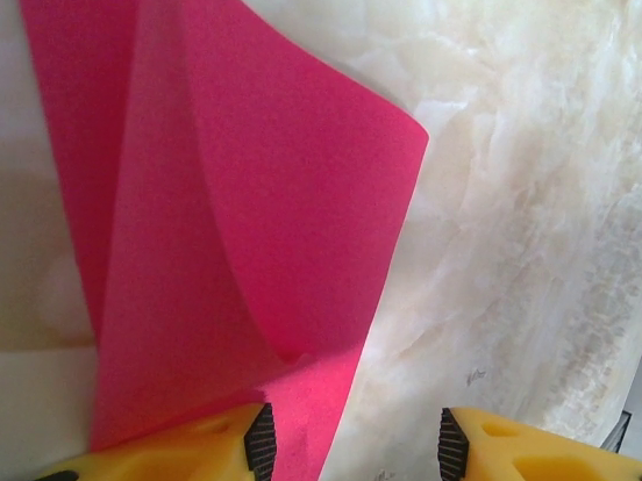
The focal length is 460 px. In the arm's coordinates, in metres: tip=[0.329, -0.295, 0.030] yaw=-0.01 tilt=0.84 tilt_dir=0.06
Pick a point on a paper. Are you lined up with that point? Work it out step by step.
Paper: at (237, 216)
Where the gripper would land if lowered vertically: (310, 396)
Gap right in the picture ≈ -0.014 m
Gap up in the picture ≈ 0.045 m
Picture right, in the arm's axes = (cos(yaw), sin(yaw)) = (cos(-0.01), sin(-0.01)) = (1.000, -0.010)
Picture up, in the arm's axes = (-sin(yaw), cos(yaw)) = (0.010, 1.000)
Move = gap right · picture right + gap up · picture up = -0.014 · (1.000, -0.010) + 0.045 · (0.010, 1.000) = (-0.014, 0.045) m
Goal = tip + move = (0.329, -0.295) + (-0.014, 0.045) = (0.315, -0.250) m
Distance to move = √((-0.014)² + 0.045²) = 0.047 m
Lined up (within 0.02 m)? 0.047 ≥ 0.02, so no
